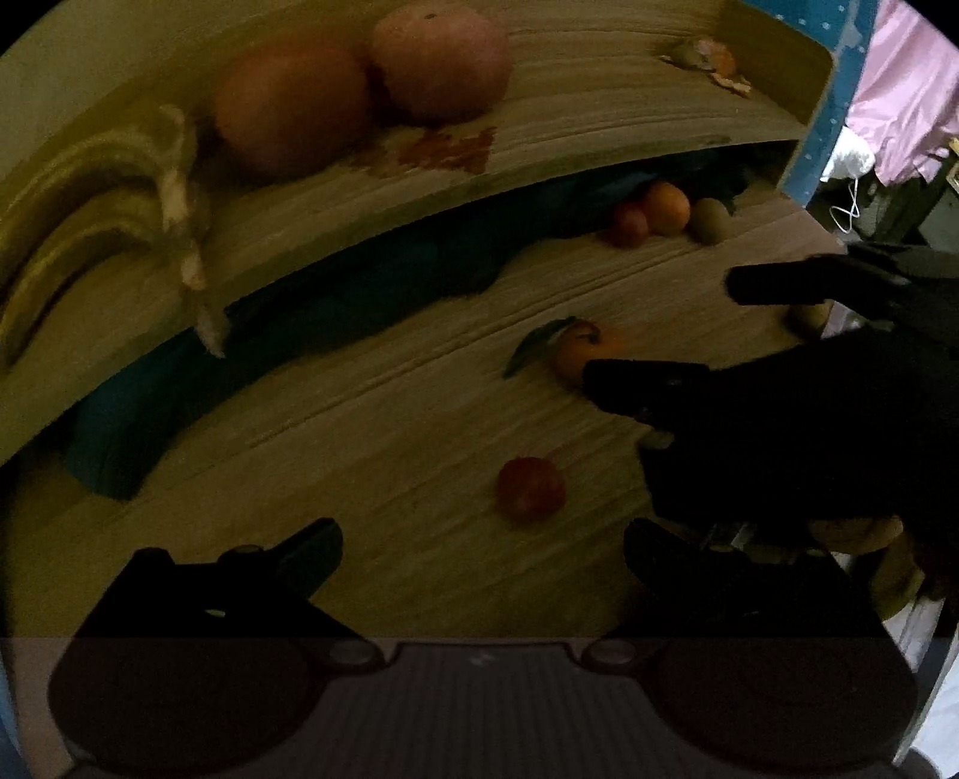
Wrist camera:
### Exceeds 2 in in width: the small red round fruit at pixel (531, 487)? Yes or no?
no

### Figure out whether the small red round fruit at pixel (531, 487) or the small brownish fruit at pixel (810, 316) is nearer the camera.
the small red round fruit

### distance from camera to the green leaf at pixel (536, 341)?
approximately 20.1 cm

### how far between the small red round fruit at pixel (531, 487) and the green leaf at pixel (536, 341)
approximately 7.1 cm

